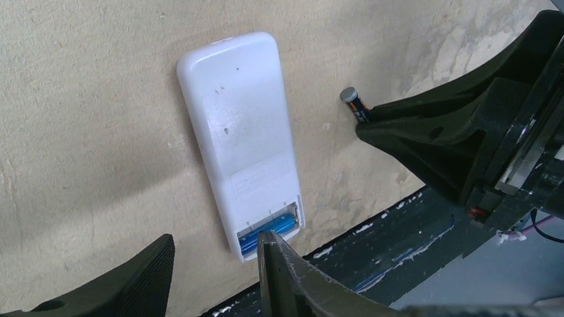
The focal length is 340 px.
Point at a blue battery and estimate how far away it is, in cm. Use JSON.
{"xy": [285, 222], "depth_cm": 22.4}
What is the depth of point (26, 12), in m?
0.13
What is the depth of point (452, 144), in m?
0.15
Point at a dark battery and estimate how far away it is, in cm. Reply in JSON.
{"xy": [351, 99], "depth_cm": 22.5}
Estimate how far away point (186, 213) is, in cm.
20.0
